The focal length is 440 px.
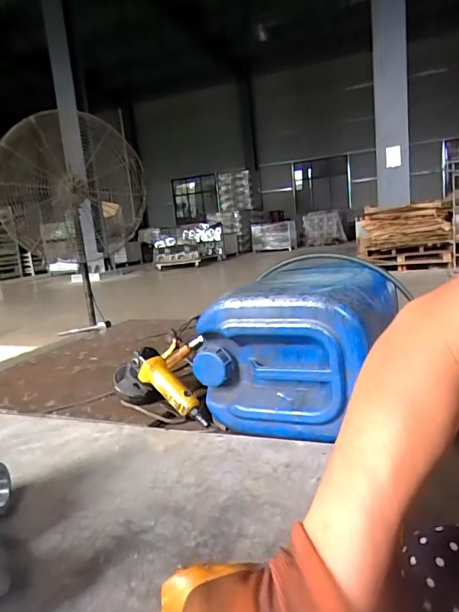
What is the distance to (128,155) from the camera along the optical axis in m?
2.105

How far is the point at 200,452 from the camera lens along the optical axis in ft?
2.161

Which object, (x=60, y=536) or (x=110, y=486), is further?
(x=110, y=486)

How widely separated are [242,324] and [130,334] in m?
0.935

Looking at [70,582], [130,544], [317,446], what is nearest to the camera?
[70,582]

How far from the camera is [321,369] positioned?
2.111ft

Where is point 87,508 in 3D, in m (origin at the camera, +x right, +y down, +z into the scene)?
(-0.178, 0.254, 0.546)

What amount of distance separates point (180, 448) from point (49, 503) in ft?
0.650

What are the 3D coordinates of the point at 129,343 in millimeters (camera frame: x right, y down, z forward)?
(-320, 121, 1388)

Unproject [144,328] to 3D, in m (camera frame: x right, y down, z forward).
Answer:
(-0.315, 0.085, 1.611)

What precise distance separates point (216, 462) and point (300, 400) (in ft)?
0.516

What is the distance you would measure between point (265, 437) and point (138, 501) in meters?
0.228

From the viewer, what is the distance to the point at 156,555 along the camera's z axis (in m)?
0.449

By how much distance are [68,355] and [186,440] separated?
75.9 centimetres

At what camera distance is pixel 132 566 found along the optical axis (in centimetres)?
44.1

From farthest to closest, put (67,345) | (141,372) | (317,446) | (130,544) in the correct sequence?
1. (67,345)
2. (141,372)
3. (317,446)
4. (130,544)

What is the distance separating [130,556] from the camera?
454 mm

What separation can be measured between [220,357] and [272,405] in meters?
0.113

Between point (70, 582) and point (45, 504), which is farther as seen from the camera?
point (45, 504)

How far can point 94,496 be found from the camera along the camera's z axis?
0.573 m

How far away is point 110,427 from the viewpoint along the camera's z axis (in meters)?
0.781

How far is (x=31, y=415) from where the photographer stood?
0.870 metres

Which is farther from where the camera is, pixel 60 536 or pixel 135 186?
pixel 135 186
